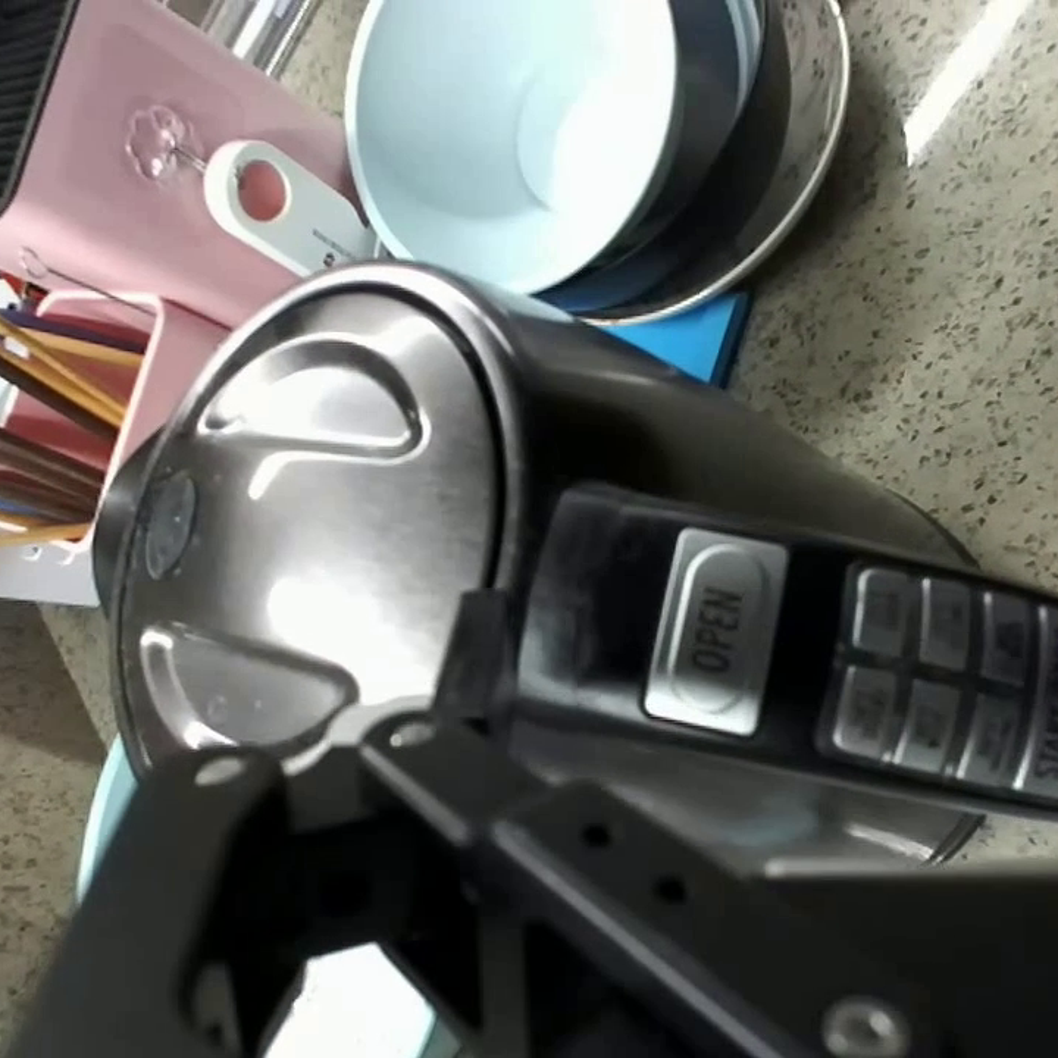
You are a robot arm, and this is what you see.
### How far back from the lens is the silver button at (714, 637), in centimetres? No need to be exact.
Looks like 16 centimetres.

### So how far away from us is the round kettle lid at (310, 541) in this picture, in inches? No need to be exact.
Close to 8 inches.

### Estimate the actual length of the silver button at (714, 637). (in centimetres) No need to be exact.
Approximately 3 centimetres.

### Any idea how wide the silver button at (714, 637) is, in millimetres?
Maybe 17 millimetres.

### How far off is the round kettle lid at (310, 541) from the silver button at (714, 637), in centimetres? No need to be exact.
It's about 8 centimetres.

